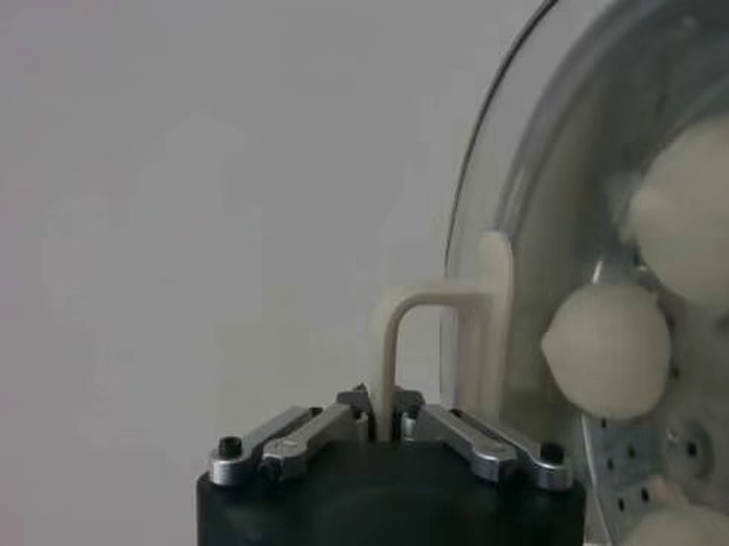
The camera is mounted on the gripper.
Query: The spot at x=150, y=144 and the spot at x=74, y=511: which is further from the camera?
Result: the spot at x=74, y=511
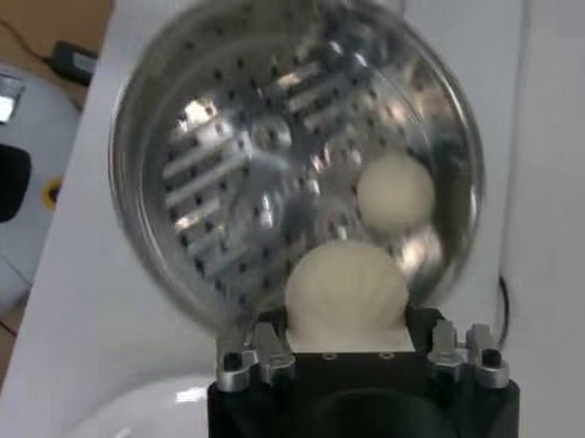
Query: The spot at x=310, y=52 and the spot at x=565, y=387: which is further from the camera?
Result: the spot at x=565, y=387
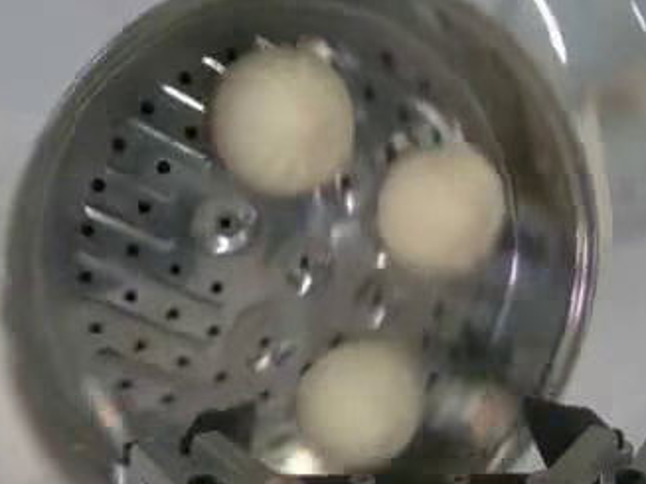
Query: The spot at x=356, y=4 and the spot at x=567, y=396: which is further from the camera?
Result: the spot at x=567, y=396
